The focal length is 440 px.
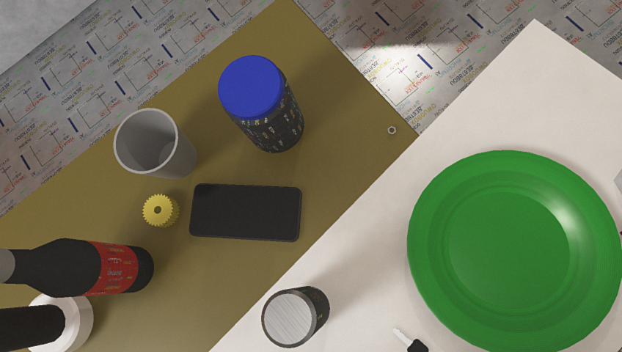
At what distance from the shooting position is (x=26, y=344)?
0.490 m

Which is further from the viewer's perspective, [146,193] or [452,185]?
[146,193]

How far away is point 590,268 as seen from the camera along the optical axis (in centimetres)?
49.4

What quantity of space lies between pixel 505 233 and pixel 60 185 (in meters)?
0.597

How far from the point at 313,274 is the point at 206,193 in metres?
0.176

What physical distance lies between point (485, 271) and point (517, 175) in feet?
0.397

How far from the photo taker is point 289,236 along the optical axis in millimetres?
554

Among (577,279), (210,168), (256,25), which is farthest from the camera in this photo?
(256,25)

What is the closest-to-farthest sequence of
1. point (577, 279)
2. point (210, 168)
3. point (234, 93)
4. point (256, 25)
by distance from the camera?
point (234, 93)
point (577, 279)
point (210, 168)
point (256, 25)

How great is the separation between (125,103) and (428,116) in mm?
1021

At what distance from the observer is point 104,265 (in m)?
0.472

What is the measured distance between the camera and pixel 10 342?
46.4 centimetres

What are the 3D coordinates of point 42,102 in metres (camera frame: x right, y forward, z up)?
(-0.959, 1.567, 0.263)

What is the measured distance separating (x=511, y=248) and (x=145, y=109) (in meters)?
0.466

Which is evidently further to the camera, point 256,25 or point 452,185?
point 256,25

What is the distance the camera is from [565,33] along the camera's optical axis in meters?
1.353

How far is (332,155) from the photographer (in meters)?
0.577

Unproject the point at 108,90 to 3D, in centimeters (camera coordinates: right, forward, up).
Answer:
(-71.1, 153.9, 29.9)

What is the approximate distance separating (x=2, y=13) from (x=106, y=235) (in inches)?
50.38

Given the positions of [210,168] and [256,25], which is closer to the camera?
[210,168]

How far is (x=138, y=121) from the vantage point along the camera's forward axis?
0.545 m

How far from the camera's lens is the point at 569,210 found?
51.1 centimetres

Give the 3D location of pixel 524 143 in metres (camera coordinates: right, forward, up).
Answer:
(0.264, 0.545, 0.040)
